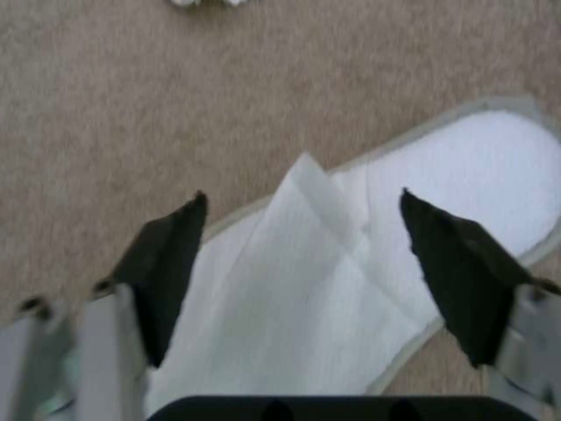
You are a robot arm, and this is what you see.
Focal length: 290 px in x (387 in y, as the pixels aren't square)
Between the spot at pixel <318, 182> and the slipper seen at <467, 169>, which is nearer the lens?
the spot at pixel <318, 182>
The spot at pixel <443, 97> vs the spot at pixel <518, 197>, which is nearer the lens?
the spot at pixel <518, 197>
What is the depth value of the spot at pixel <433, 22>?
~10.0 inches
What depth would a depth sensor at the camera report for the spot at pixel <200, 278>?
~6.5 inches
Which is farther away in this picture, the spot at pixel <137, 304> or the spot at pixel <16, 286>?
the spot at pixel <16, 286>
